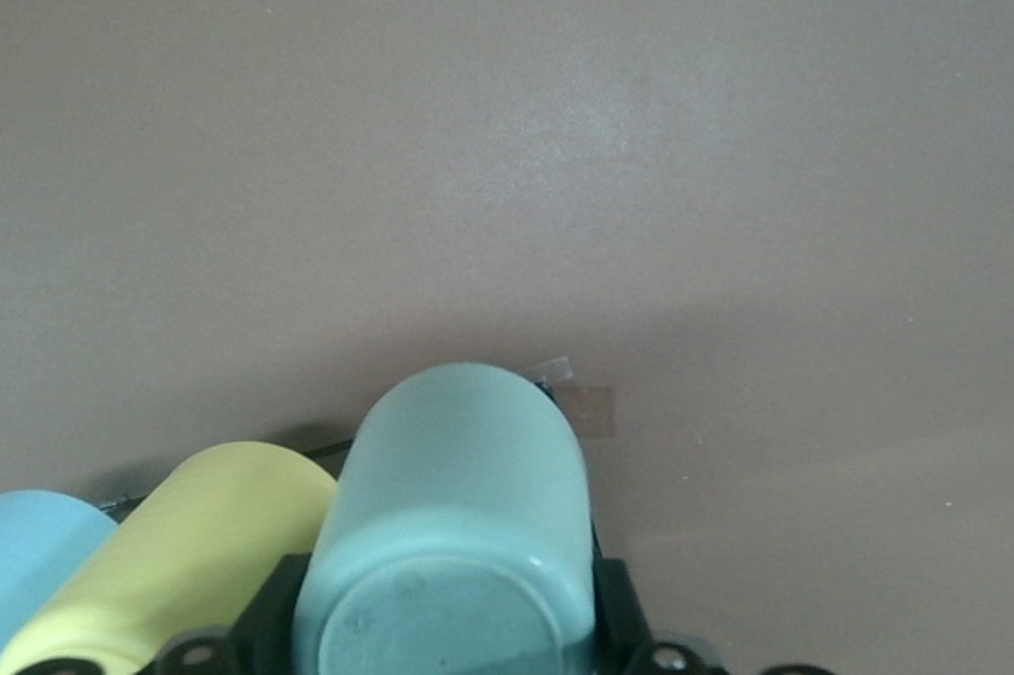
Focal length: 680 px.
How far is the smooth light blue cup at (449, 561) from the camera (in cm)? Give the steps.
Real span ≈ 5.2 cm
Endpoints: (311, 561), (590, 561)
Span in the image = 590 - 311 = 279 px
Distance from the camera = focal length · real span / span in the image = 680 · 5.2 / 279 = 12.7 cm
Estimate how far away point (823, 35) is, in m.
0.279
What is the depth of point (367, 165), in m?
0.289
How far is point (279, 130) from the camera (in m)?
0.287
